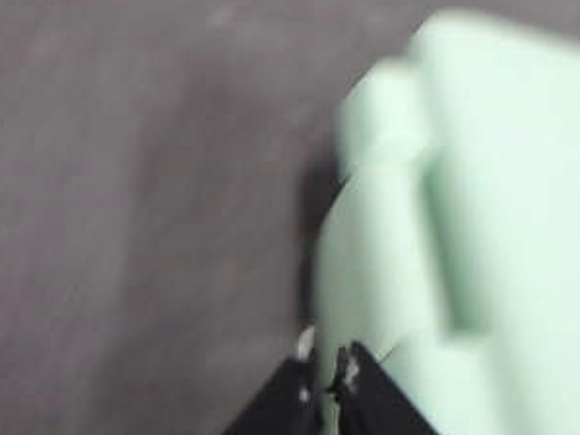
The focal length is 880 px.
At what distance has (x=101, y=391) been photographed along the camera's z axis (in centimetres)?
27.9

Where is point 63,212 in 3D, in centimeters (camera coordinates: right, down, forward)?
(-8.3, -0.2, 32.9)

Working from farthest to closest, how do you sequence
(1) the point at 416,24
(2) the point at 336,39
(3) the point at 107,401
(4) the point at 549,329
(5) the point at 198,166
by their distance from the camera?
(1) the point at 416,24 > (2) the point at 336,39 > (5) the point at 198,166 > (3) the point at 107,401 > (4) the point at 549,329

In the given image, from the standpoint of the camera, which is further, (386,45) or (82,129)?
(386,45)

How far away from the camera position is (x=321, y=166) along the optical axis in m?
0.398

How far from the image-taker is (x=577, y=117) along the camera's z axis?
31.8 cm

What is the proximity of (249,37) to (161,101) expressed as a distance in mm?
87

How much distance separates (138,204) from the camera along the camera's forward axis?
343 mm

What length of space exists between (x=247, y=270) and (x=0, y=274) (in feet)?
0.286

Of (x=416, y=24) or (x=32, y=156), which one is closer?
(x=32, y=156)

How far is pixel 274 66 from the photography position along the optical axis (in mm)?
448

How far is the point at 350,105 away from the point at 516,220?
3.45 inches

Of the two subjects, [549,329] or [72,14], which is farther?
[72,14]

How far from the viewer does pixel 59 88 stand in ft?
1.251

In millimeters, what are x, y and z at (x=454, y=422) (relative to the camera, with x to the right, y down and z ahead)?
(39, 48, 209)

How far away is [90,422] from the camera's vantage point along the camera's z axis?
0.886ft

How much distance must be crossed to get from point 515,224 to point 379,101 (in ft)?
0.238

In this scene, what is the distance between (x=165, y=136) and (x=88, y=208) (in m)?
0.059

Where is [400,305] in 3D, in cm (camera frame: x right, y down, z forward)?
(3.0, 2.4, 24.2)

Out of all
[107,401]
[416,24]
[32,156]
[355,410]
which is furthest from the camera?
[416,24]

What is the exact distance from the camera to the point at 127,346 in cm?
29.4

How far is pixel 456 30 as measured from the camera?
34.3 centimetres

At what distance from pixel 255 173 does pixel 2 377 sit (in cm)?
14.4
